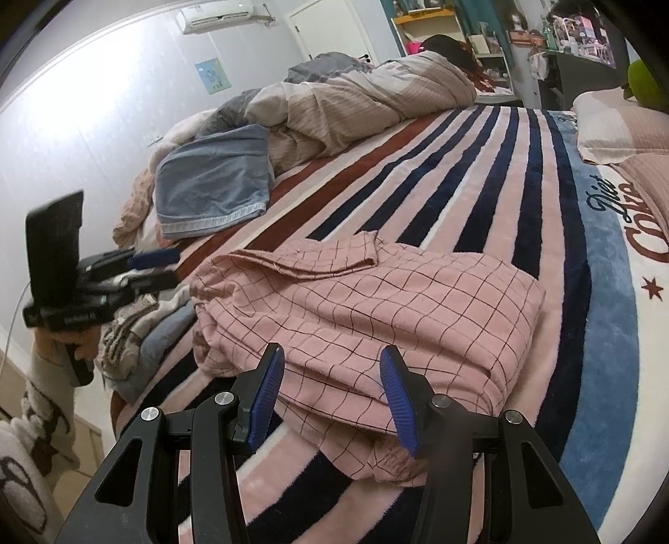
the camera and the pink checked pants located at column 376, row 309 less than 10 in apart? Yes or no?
Yes
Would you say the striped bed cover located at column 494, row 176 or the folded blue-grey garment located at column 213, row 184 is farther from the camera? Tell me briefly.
the folded blue-grey garment
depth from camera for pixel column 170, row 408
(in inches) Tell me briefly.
Around 8.7 in.
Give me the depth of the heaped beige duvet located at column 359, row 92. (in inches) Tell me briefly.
That's 23.2 in.
